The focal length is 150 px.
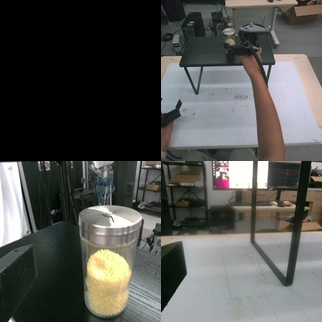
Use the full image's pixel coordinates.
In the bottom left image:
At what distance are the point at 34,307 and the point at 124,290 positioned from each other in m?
0.098

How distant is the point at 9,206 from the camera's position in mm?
1580

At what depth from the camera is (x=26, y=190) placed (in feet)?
5.675

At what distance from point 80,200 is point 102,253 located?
5.982 ft

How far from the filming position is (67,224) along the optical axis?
0.349 meters

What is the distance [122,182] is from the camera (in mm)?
2102

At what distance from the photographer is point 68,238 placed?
0.290 metres

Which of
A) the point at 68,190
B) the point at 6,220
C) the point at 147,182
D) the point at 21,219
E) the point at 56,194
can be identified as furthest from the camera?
the point at 147,182

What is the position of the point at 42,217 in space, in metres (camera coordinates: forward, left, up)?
(1.992, 0.510, 0.319)

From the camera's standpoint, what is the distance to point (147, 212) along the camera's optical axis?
274.4 cm

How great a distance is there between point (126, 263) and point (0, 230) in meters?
1.707

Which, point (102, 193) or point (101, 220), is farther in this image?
point (102, 193)

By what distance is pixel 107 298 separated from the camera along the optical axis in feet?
0.427

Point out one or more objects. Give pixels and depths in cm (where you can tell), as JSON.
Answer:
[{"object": "glass jar", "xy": [108, 262]}, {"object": "steel lid", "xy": [110, 222], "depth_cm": 10.1}]

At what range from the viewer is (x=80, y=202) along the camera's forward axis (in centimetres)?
185.8

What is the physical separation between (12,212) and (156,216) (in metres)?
2.397

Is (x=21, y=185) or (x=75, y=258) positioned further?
(x=21, y=185)

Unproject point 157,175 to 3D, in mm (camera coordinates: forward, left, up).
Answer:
(2629, -1451, 1250)
